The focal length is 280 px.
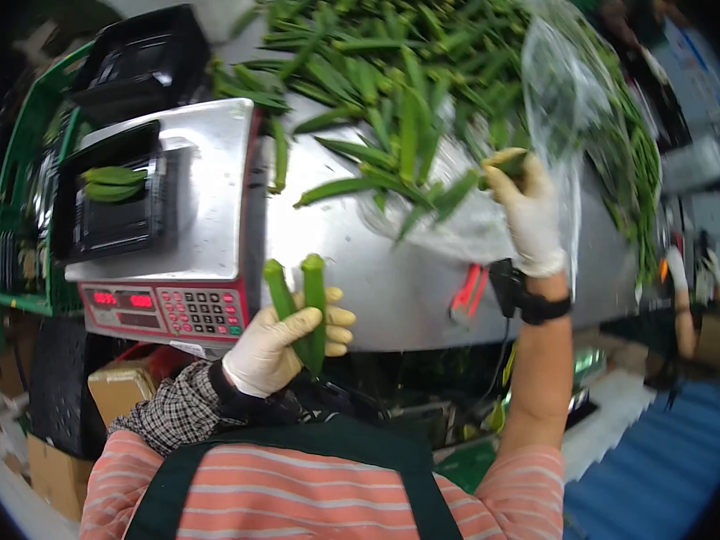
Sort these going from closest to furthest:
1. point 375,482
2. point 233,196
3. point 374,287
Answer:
1. point 375,482
2. point 233,196
3. point 374,287

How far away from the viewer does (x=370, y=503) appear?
157 mm

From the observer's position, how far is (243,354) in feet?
0.738

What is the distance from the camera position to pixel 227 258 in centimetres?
26.5

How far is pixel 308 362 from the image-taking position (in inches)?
10.50

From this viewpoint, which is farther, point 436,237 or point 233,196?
point 436,237

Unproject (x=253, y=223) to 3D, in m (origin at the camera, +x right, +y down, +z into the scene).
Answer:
(-0.153, -0.068, 0.372)

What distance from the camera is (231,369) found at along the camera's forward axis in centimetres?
22.4

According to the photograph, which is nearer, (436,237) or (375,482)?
(375,482)

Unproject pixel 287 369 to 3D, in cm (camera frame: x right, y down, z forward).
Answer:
(-7.2, 9.9, 25.6)

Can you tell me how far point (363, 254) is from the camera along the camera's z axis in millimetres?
392

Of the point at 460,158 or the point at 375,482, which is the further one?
the point at 460,158

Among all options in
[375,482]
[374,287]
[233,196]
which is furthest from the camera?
[374,287]

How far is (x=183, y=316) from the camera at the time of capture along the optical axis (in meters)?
0.304

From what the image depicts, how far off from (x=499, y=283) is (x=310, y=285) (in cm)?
20.8

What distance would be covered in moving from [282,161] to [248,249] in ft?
0.444

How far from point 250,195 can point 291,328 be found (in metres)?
0.234

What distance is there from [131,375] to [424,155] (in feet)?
3.125

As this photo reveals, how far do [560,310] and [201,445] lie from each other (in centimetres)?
35.4

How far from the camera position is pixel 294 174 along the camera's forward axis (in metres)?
0.388

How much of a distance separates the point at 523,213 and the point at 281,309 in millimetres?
238

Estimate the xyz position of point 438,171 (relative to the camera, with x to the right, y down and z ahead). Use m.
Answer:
(0.126, -0.157, 0.408)

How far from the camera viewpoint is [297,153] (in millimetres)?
387
